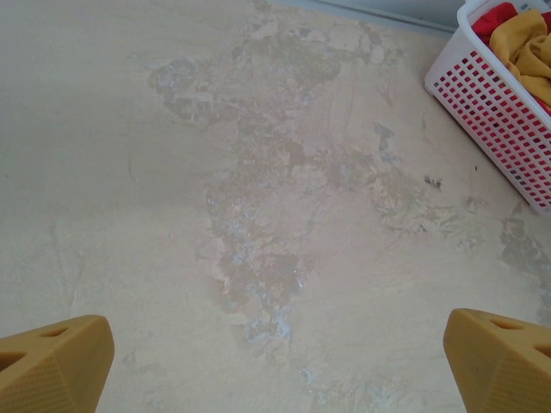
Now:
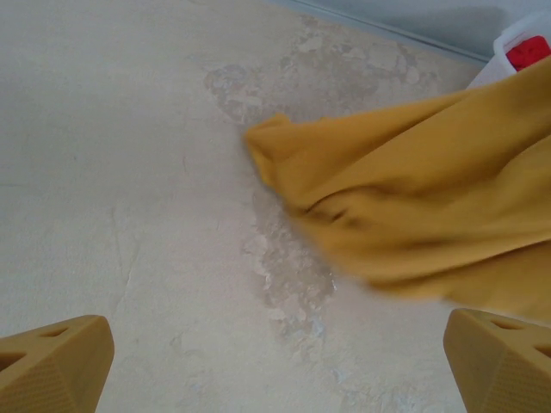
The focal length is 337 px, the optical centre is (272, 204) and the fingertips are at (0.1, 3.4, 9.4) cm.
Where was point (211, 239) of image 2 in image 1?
[163, 248]
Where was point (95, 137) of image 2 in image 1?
[30, 151]
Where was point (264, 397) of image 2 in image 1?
[228, 405]
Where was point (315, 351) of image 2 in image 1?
[281, 353]
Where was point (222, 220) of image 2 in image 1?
[174, 226]
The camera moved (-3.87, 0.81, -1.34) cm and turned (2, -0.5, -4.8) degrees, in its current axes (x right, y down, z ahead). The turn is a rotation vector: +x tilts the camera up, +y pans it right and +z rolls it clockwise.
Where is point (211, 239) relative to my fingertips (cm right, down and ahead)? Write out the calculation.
Same point in image 1: (163, 248)
Lens distortion: small
Corrected for the turn = (163, 248) rotated by (-2, 0.5, 4.8) degrees = (162, 251)
Disparity in x = 162 - 211 = -49 px
Pixels from centre = 162 - 272 = -110 px
Depth = (focal length * move right - pixels from centre * move ahead) / disparity = (337 * (-3.87) - (-110) * (-1.34)) / (-49) = (-1304.19 - 147.4) / (-49) = -1451.59 / (-49) = 29.6 cm
Right of the camera = (x - centre x) * depth / focal length = (211 - 272) * 29.6 / 337 = -5.4 cm
Down from the camera = (y - centre y) * depth / focal length = (239 - 204) * 29.6 / 337 = 3.1 cm
From the fingertips = (right, down, depth) - fingertips = (-5.4, 3.1, 29.6) - (0.1, 3.4, 9.4) = (-5.5, -0.3, 20.2) cm
Between the fingers? no
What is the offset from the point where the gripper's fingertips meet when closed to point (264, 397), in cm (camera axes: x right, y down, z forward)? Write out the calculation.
Same point in image 1: (228, 405)
Lens distortion: small
Corrected for the turn = (228, 405) rotated by (-2, 0.5, 4.8) degrees = (213, 417)
Disparity in x = 213 - 264 = -51 px
Pixels from centre = 213 - 272 = -59 px
Depth = (focal length * move right - pixels from centre * move ahead) / disparity = (337 * (-3.87) - (-59) * (-1.34)) / (-51) = (-1304.19 - 79.06) / (-51) = -1383.25 / (-51) = 27.1 cm
Right of the camera: about -0.6 cm
Down from the camera: about 15.7 cm
From the fingertips = (right, down, depth) - fingertips = (-0.6, 15.7, 27.1) - (0.1, 3.4, 9.4) = (-0.7, 12.3, 17.7) cm
Between the fingers? no
